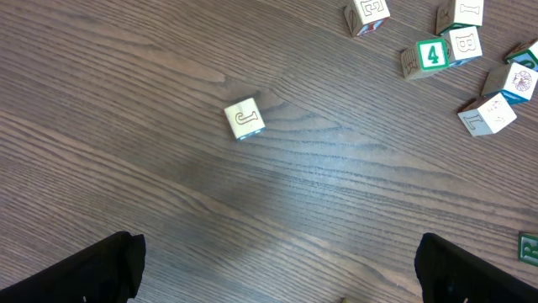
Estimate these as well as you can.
Should the whitish cube at (x=460, y=13) be moved right or left so that it lands in the horizontal middle of the photo? left
Measured from the camera's view, what's the offset of the whitish cube at (x=460, y=13) from the pale wooden cube at (x=244, y=116) in left/right, up/down and forward/back? [centimetres] right 21.6, up 10.6, forward 1.6
Can you confirm whether the pale wooden cube at (x=244, y=116) is narrower than 1 cm? True or false? False.
